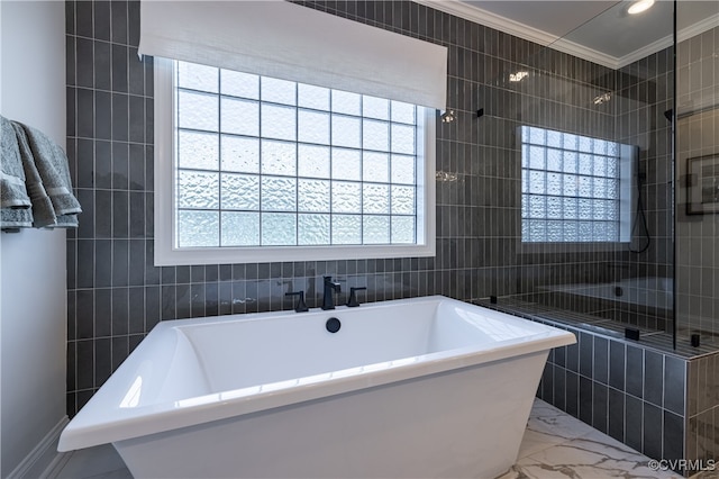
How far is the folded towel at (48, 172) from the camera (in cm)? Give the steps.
Opposite edges: (30, 127), (73, 215)
Real size: about 37.7 cm
Size in pixels = sqrt((73 - 30)^2 + (215 - 127)^2) = 98 px
Focal length: about 320 px
Depth = focal length * real size / size in pixels = 320 * 37.7 / 98 = 123.1 cm
